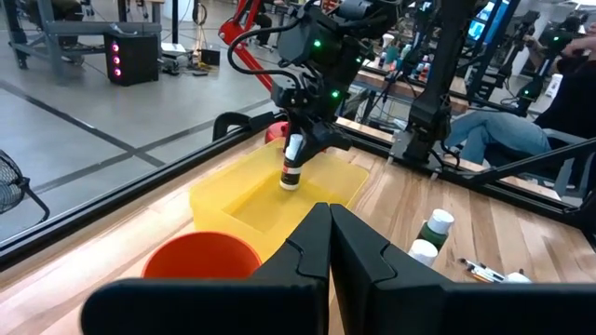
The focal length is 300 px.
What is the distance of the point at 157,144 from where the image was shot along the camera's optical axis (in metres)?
2.217

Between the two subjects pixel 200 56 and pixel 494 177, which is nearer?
pixel 494 177

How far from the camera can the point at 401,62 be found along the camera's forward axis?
1783 millimetres

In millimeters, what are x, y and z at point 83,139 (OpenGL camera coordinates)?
(-1510, 218, -2083)

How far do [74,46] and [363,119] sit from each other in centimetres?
292.0

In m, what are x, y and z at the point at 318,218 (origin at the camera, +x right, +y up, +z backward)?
(0.005, -0.014, -0.090)

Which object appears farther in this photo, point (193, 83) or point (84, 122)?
point (193, 83)

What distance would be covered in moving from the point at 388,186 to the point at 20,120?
2660mm

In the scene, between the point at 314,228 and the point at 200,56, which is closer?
the point at 314,228

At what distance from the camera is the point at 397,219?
0.537 meters

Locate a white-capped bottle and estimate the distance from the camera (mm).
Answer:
(293, 167), 520 mm

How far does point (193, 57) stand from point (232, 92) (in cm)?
97.1

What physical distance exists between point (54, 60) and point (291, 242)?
140.30 inches

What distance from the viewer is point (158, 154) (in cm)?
210.5

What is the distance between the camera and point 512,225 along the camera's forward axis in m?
0.594

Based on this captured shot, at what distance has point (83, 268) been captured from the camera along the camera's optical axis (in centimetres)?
33.8

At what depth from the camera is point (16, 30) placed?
2.824m

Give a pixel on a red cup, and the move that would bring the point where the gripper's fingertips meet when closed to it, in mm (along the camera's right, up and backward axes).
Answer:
(200,265), offset (-98, -65, -155)

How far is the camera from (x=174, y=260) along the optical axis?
0.248 m

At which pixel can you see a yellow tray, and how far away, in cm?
(244, 197), 50.4 cm
